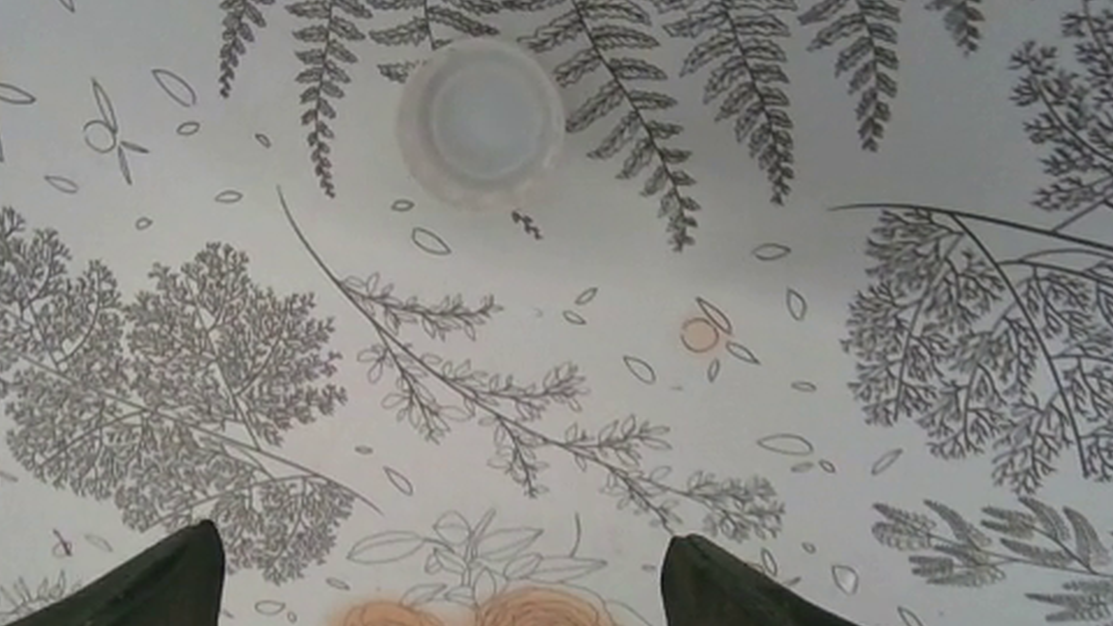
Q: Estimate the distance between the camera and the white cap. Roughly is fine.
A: 0.17m
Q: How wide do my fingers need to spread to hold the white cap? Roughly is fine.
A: 0.03m
